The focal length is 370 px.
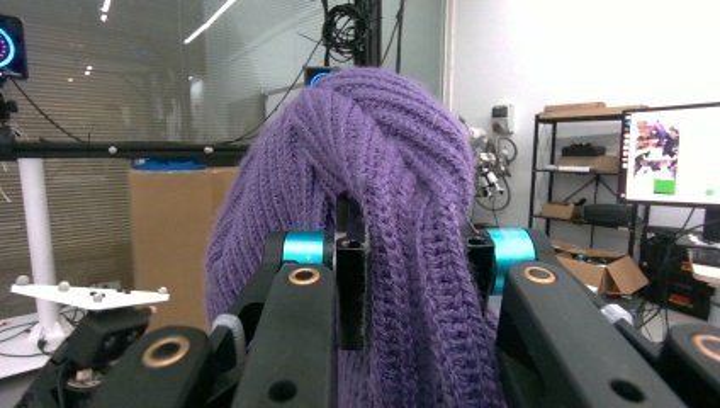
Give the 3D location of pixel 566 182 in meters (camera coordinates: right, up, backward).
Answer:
(1.738, 0.172, -3.099)

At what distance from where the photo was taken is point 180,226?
1.711 m

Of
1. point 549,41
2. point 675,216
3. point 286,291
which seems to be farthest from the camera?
point 549,41

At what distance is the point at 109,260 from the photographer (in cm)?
240.8

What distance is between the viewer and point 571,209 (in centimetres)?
283.3

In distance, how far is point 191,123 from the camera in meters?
2.534

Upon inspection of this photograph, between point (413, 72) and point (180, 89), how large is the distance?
212.4cm

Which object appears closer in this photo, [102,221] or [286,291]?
[286,291]

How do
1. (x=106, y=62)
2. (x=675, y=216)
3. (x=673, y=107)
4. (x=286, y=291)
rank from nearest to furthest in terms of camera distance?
(x=286, y=291) < (x=673, y=107) < (x=106, y=62) < (x=675, y=216)

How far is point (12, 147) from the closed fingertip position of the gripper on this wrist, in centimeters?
108.6

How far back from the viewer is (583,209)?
9.065 feet

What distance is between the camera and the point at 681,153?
133.0cm

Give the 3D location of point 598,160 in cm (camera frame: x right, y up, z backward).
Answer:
(179.8, 32.1, -276.7)

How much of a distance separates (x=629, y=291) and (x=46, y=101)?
3.605 metres

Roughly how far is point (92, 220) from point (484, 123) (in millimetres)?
3295

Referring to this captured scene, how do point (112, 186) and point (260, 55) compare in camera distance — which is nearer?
point (112, 186)

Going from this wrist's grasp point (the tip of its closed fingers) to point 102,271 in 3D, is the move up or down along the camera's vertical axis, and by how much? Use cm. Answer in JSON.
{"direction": "down", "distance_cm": 43.6}

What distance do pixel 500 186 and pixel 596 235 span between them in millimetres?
829

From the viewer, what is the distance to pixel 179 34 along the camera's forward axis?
94.64 inches

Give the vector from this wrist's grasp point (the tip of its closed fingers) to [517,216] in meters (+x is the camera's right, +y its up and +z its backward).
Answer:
(1.425, -0.118, -3.258)

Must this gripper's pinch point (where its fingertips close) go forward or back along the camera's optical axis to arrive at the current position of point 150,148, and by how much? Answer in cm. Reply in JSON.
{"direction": "forward", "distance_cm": 89.9}

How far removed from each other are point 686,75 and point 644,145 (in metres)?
1.661

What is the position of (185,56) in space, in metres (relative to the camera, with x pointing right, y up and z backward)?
(-1.165, 0.976, -2.450)

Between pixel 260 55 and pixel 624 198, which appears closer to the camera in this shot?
pixel 624 198

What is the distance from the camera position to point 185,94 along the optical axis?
2.486 m

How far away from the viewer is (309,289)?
0.221 ft

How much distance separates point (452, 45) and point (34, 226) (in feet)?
11.933
